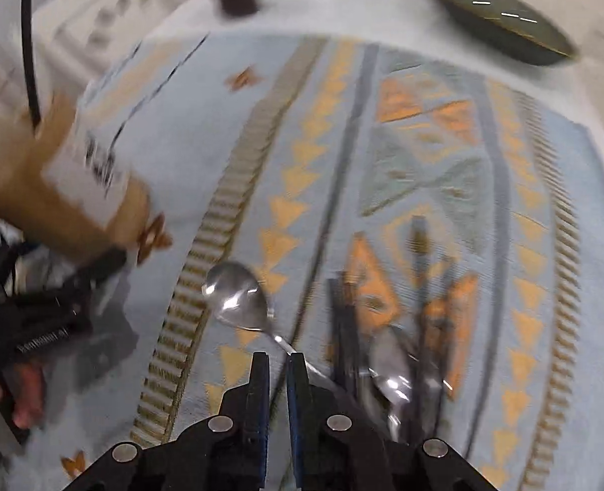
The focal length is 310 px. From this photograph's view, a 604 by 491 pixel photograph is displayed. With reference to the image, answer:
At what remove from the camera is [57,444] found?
5.88 inches

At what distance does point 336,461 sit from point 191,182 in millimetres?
221

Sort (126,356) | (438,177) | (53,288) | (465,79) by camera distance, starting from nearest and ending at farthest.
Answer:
(53,288)
(126,356)
(438,177)
(465,79)

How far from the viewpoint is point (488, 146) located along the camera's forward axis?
24.0 centimetres

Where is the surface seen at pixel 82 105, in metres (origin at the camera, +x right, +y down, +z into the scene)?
(-0.287, -0.203, 0.308)

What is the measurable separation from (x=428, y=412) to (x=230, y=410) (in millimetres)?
137

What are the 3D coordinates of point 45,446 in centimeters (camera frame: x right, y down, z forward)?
(-21.4, 16.3, 14.8)

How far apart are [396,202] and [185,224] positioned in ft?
0.506

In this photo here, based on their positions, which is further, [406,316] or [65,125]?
[406,316]

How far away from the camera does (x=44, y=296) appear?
14.0 cm

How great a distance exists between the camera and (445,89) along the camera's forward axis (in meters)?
0.275

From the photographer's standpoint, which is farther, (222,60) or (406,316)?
(222,60)

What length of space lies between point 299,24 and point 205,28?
14.1 centimetres

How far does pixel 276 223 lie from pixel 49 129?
157mm

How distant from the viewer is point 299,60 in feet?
0.989

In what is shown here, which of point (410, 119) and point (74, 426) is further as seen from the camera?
point (410, 119)

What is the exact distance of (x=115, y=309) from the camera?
19.3cm

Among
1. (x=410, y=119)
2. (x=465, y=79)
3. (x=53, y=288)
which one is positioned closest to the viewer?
(x=53, y=288)

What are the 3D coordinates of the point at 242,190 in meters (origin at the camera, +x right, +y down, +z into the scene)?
(-0.044, -0.042, 0.224)

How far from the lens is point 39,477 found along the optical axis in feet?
0.440

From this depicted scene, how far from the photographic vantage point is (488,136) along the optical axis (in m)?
0.246

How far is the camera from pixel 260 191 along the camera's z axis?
0.728 feet

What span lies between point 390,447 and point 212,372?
0.137 m
